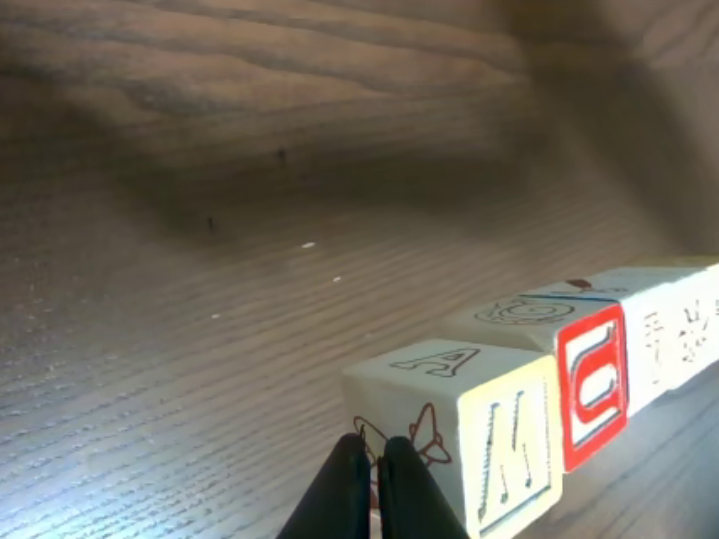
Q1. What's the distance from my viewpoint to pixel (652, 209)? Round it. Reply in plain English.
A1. Along the camera's viewing axis, pixel (652, 209) is 0.38 metres out.

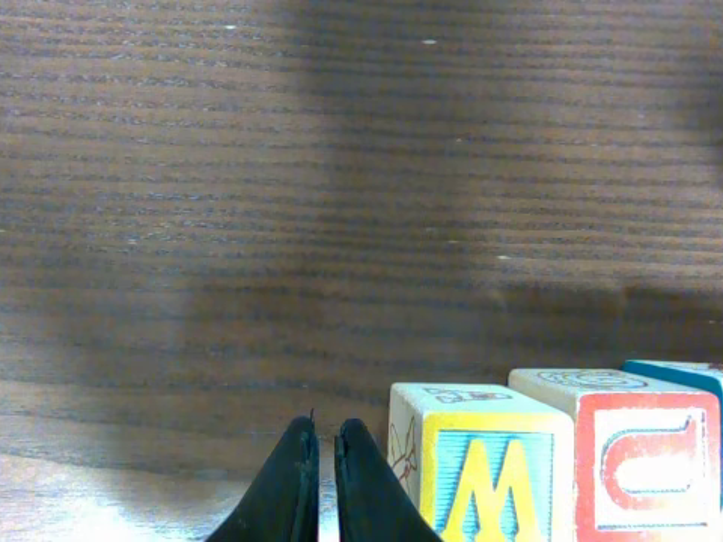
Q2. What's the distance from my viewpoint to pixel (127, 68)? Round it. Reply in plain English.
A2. Along the camera's viewing axis, pixel (127, 68) is 0.11 metres out.

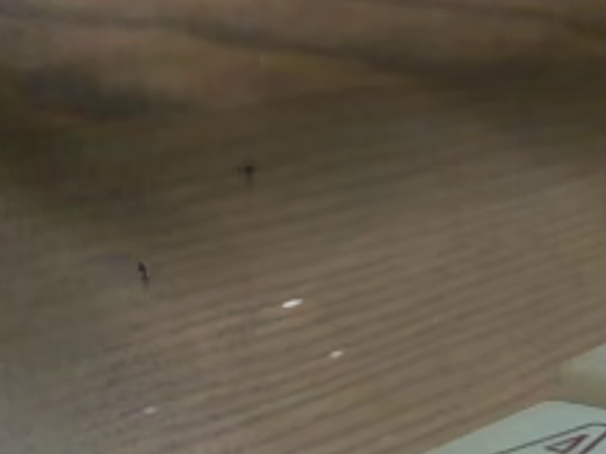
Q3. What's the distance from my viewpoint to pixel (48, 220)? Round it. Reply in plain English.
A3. Along the camera's viewing axis, pixel (48, 220) is 0.21 metres out.

